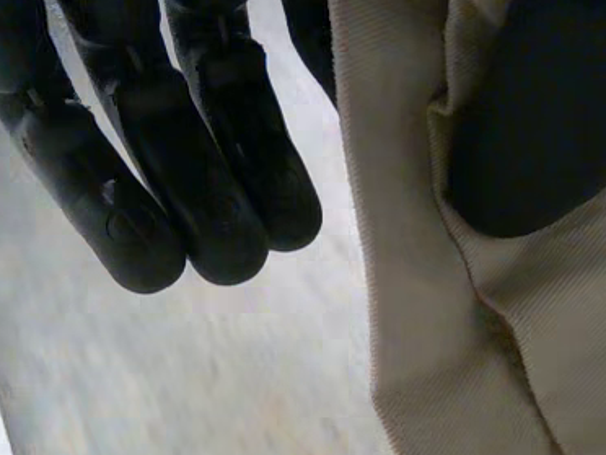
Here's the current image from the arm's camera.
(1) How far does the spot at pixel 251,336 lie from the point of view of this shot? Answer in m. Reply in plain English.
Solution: Estimated at 0.650 m.
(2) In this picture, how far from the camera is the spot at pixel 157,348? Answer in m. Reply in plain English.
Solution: Around 0.678 m.
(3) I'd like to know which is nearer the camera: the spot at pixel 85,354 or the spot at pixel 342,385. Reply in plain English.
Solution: The closer one is the spot at pixel 342,385.
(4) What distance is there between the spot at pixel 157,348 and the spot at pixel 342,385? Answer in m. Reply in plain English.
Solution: 0.214 m
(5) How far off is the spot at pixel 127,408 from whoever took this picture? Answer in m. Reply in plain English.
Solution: 0.647 m.
